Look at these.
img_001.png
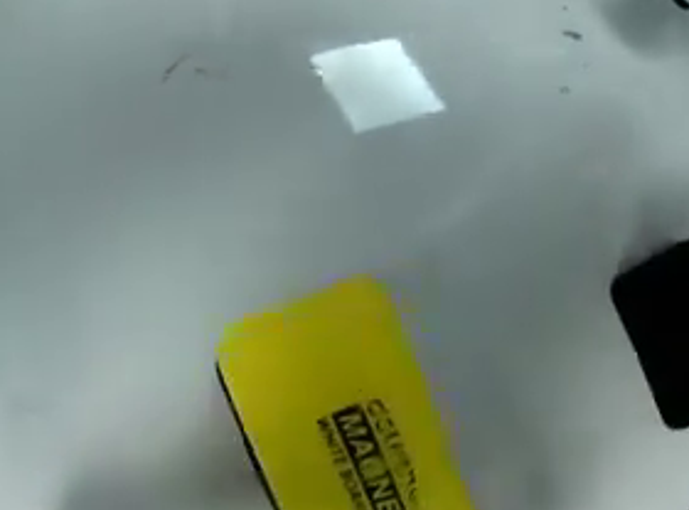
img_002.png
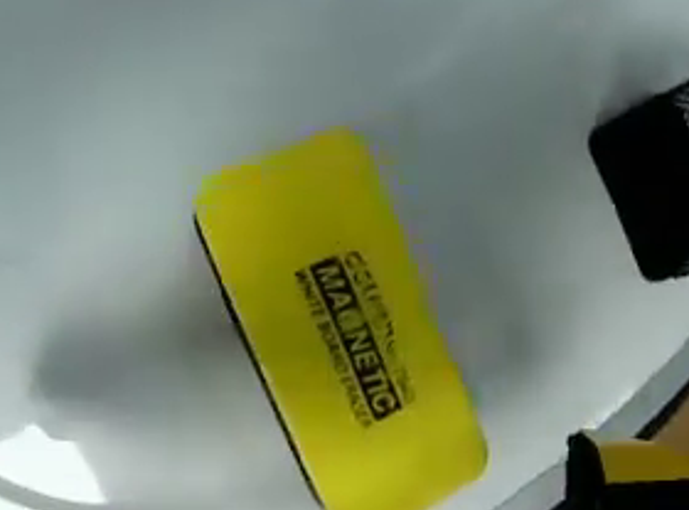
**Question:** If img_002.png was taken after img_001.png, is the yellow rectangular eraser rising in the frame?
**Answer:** yes

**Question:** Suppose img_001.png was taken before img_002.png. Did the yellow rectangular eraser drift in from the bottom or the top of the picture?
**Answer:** the bottom

